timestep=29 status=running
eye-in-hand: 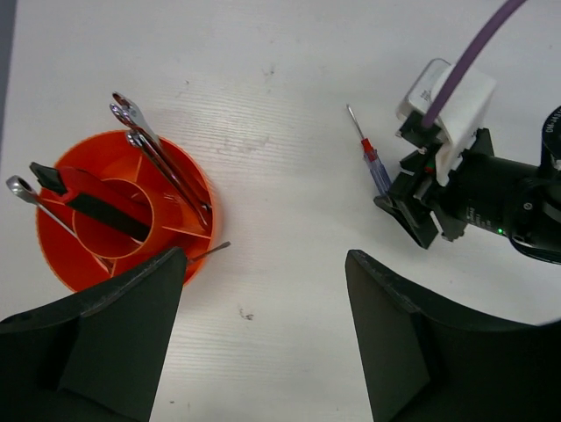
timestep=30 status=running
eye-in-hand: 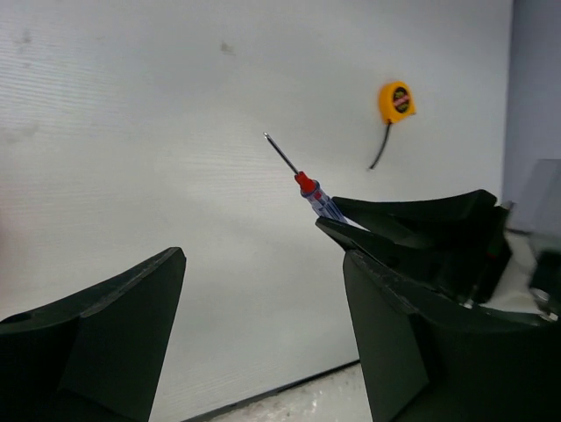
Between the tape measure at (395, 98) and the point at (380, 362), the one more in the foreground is the point at (380, 362).
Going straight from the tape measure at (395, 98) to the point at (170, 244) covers 383 millimetres.
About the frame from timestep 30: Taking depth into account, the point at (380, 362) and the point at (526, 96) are 840 millimetres apart.
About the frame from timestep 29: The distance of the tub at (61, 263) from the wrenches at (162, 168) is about 117 millimetres.
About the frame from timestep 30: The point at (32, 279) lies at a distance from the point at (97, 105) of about 176 millimetres.
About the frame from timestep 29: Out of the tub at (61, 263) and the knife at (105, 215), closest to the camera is the knife.
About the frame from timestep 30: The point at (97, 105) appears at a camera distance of 334 millimetres.
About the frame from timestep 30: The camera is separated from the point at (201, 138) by 388 millimetres.
